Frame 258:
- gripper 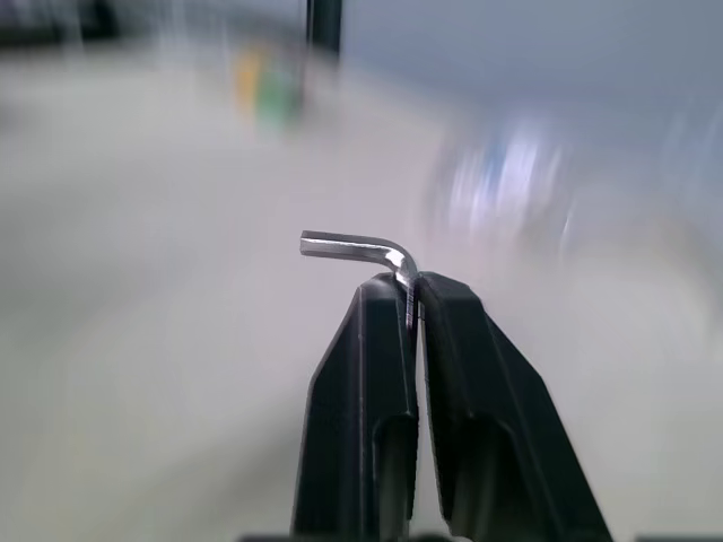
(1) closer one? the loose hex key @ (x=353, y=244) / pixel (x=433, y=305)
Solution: It's pixel (x=433, y=305).
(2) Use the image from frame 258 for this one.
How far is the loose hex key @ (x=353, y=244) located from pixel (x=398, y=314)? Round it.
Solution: Somewhere around 3 cm.
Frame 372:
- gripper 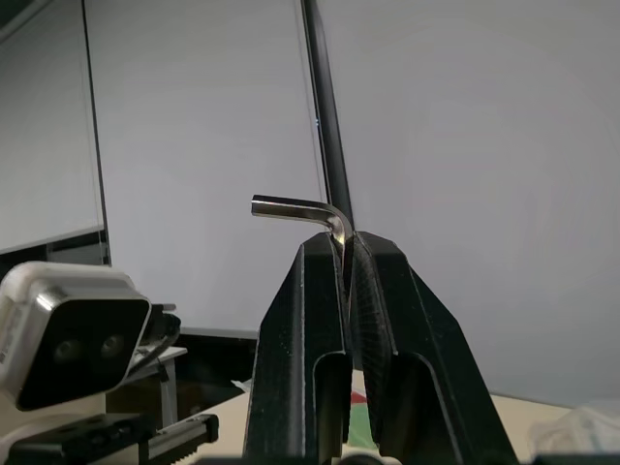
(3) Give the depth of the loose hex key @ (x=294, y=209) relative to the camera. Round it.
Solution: Maybe 10 cm.
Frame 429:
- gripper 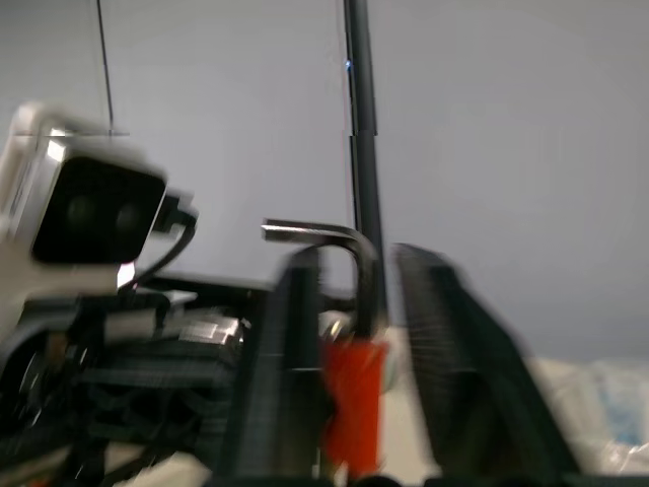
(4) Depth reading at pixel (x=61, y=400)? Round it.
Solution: It's about 10 cm away.
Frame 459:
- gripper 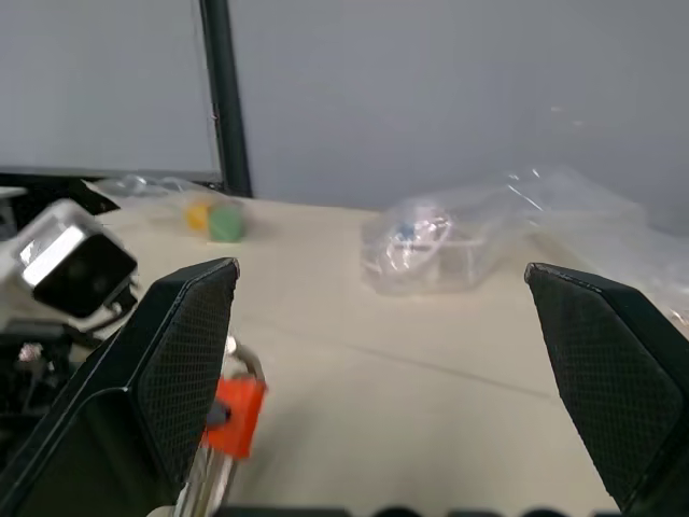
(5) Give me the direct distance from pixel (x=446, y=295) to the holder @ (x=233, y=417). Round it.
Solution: Close to 32 cm.
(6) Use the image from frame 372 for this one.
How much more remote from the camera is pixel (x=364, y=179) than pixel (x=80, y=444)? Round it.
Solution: Close to 76 cm.
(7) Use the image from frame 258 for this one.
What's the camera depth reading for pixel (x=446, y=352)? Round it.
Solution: I'd estimate 7 cm.
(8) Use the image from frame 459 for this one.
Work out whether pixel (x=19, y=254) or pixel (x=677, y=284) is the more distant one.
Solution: Pixel (x=677, y=284) lies farther out.
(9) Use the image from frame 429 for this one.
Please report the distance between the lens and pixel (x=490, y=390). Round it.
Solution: Depth: 6 cm.
